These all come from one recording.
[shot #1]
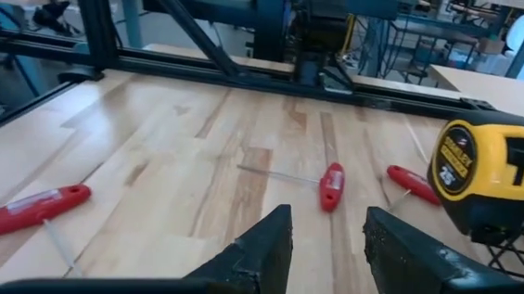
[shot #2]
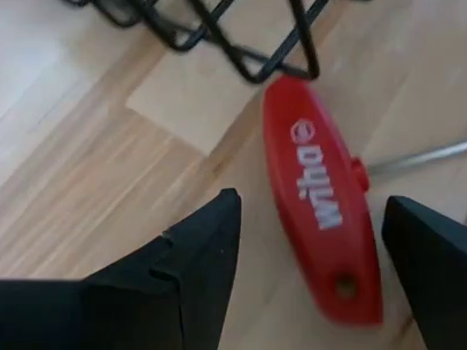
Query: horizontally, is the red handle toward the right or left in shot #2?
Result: right
